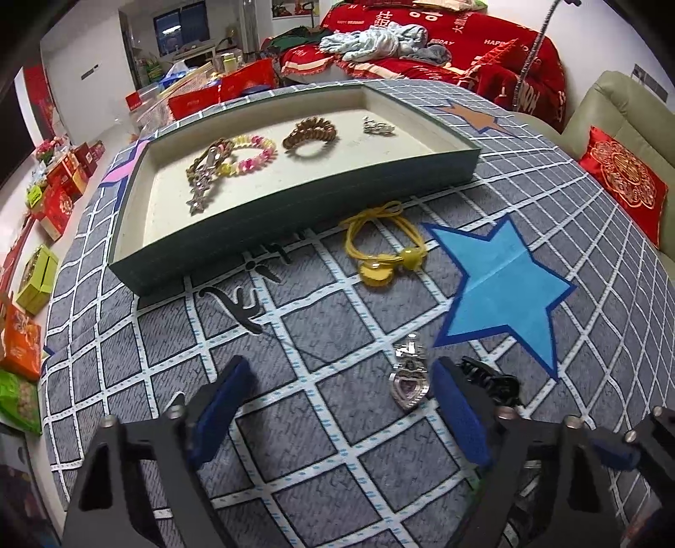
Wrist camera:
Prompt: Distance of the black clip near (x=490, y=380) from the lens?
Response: 10.1cm or so.

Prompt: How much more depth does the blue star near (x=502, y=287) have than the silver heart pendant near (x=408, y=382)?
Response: Looks like 3.1cm.

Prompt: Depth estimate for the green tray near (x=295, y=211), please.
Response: 15.0cm from the camera.

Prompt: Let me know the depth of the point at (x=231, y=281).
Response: Its depth is about 14.4cm.

